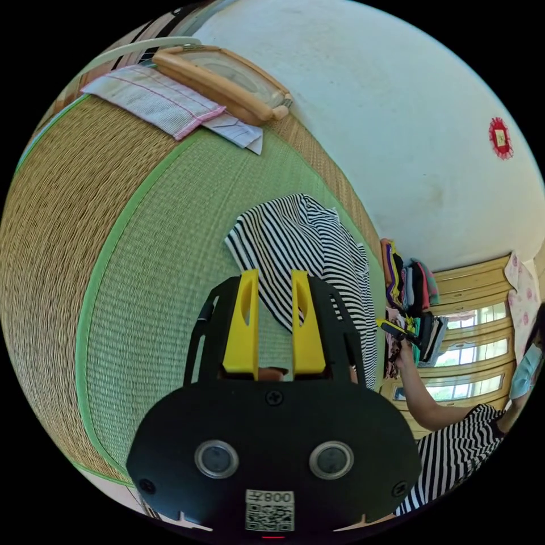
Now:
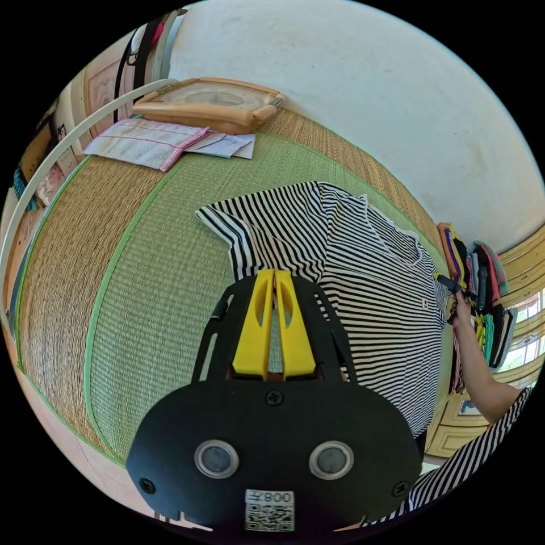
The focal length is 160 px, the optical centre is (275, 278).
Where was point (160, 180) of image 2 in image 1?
[172, 149]
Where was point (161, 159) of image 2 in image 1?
[177, 125]
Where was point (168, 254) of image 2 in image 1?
[186, 238]
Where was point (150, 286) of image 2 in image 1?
[166, 274]
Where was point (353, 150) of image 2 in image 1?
[331, 164]
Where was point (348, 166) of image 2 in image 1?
[325, 179]
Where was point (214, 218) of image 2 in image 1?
moved
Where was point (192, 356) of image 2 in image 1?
hidden
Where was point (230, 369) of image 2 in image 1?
on the gripper
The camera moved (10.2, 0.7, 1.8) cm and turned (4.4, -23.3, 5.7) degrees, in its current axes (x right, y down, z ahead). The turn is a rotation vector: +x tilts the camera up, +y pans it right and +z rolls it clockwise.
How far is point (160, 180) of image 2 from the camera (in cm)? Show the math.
In image 1: (172, 149)
Lens distortion: too large to triangulate
Depth ≈ 19.0 cm
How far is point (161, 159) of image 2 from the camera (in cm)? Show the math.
In image 1: (177, 125)
Lens distortion: too large to triangulate
Depth ≈ 18.5 cm
